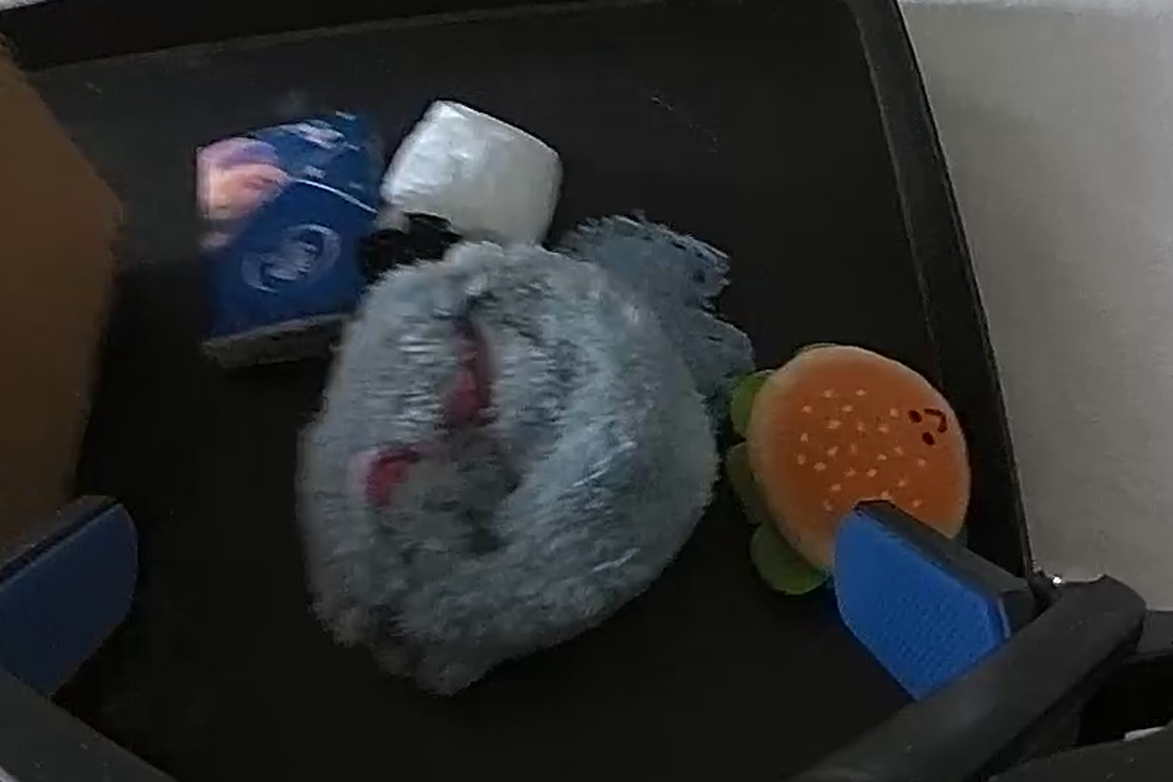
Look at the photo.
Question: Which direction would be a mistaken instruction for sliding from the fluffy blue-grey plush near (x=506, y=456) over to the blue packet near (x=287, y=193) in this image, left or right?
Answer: Right.

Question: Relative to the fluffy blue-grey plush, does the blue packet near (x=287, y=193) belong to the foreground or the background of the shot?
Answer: The background.

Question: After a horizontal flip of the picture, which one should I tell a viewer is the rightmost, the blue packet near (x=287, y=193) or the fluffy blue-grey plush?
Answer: The blue packet.

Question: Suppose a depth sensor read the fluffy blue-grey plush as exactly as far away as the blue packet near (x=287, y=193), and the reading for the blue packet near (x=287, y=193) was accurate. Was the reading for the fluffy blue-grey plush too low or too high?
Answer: Too high.

